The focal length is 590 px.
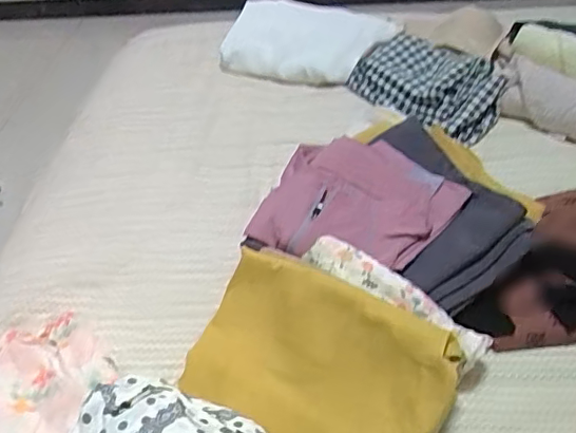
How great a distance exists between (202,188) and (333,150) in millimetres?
216

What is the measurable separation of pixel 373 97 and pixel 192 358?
52.4cm

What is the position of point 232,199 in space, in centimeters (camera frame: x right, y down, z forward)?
(-7.8, -2.4, 83.1)

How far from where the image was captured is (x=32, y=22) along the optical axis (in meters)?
2.152

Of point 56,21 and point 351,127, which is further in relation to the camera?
point 56,21

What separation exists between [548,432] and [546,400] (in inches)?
1.28

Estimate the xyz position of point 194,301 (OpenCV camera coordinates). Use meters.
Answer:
(-0.113, 0.102, 0.716)

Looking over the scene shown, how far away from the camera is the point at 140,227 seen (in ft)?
2.672

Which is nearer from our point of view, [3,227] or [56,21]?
[3,227]

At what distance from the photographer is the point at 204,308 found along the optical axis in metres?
0.705

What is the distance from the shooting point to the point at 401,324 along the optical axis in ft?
1.727

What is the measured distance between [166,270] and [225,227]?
0.326ft

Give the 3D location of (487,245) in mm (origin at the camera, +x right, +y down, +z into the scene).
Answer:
(215, 31, 639)

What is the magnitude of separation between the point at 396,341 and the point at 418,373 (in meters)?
0.033

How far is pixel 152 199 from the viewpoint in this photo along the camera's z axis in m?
0.859

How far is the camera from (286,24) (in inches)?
43.66

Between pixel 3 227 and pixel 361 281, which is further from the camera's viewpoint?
pixel 3 227

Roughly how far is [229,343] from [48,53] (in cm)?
172.6

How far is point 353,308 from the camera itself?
559 mm

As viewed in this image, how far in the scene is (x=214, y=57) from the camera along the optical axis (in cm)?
116.3

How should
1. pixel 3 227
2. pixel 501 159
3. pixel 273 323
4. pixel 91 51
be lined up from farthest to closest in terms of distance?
pixel 91 51, pixel 3 227, pixel 501 159, pixel 273 323

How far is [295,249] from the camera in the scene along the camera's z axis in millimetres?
661

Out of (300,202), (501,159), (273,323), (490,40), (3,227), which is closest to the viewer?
(273,323)
